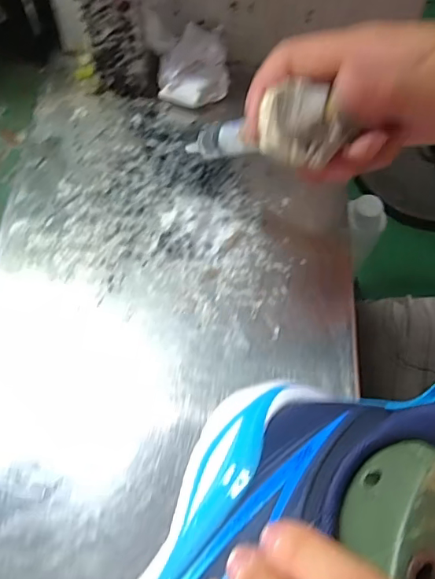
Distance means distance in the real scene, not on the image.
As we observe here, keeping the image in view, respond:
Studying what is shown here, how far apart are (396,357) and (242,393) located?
0.875 feet

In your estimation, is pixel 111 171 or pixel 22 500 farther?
pixel 111 171

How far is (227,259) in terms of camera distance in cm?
32.9

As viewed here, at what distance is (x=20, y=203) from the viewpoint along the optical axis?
1.144 feet

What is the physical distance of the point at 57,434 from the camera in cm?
28.3

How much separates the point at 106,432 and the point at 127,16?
10.45 inches

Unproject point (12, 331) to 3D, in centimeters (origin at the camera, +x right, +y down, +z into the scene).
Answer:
(-12.8, 2.7, 31.5)

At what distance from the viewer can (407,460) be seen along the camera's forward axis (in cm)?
17.3

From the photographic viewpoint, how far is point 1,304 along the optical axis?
0.324m

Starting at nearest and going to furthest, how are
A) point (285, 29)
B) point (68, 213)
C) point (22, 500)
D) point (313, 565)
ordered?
point (313, 565) → point (22, 500) → point (68, 213) → point (285, 29)

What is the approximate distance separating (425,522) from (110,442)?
0.585 feet

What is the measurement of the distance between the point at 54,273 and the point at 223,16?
22.4 cm

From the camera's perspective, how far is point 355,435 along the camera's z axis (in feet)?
0.610

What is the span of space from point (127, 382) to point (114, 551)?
9.1cm

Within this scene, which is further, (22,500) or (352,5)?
(352,5)

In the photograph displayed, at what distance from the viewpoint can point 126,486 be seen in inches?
10.51

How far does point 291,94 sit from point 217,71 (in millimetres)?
170

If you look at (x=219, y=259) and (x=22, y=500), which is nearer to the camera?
(x=22, y=500)

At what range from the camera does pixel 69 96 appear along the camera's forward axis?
0.391 m

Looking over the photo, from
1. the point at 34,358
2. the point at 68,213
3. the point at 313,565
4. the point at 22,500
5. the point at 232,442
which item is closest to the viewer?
the point at 313,565

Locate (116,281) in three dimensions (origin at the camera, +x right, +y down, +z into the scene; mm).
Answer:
(-65, -5, 324)

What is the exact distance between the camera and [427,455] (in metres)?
0.171

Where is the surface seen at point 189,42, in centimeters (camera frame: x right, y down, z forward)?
(-2.0, -17.9, 36.8)
